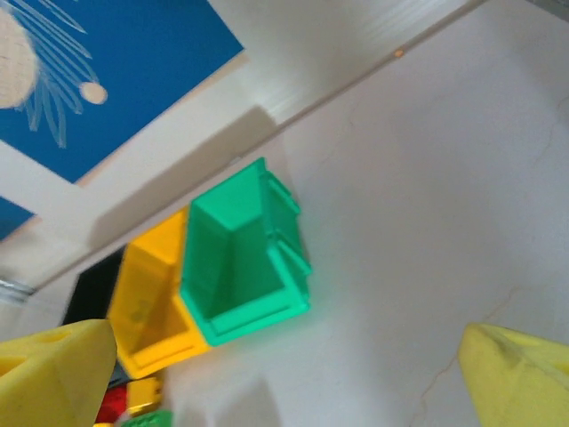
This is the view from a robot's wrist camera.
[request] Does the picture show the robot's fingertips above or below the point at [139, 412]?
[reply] Above.
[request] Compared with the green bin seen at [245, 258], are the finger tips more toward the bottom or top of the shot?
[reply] Bottom.
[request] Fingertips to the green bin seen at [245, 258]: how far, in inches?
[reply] Approximately 14.0 inches.
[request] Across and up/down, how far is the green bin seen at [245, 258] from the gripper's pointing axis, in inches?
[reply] 2.0 inches left; 7.0 inches down.
